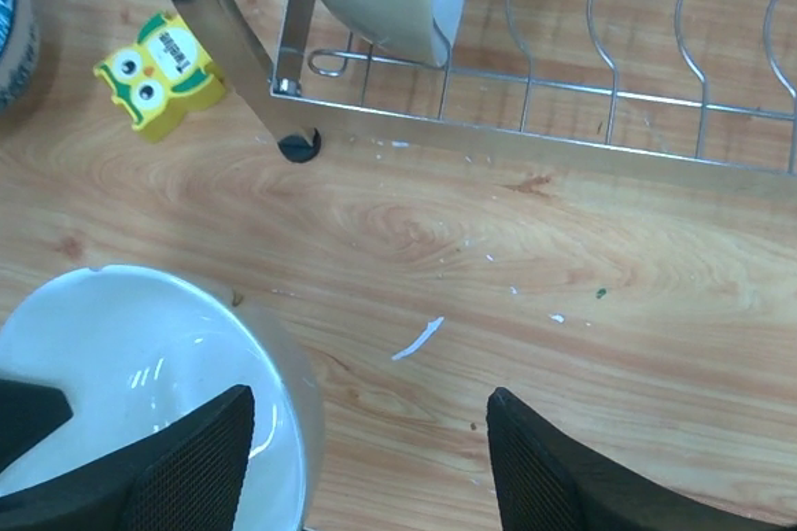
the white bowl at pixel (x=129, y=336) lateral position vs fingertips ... left: 3.5 inches
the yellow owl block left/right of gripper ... left
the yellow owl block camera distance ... 12.6 inches
